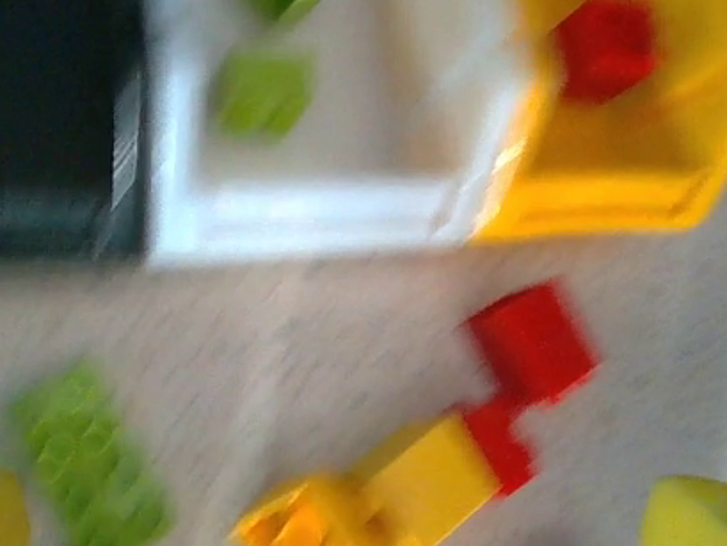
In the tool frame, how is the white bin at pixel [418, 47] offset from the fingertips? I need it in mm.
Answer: Right by 34 mm, up by 21 mm, forward by 219 mm
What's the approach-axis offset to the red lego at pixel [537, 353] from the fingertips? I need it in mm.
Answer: Roughly 151 mm
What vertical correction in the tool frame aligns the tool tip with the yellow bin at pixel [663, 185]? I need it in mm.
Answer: Down by 33 mm
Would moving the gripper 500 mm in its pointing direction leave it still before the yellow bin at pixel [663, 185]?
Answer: No
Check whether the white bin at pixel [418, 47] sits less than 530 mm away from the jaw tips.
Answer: Yes
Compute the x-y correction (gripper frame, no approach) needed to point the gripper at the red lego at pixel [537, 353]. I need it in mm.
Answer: Right by 78 mm, down by 79 mm
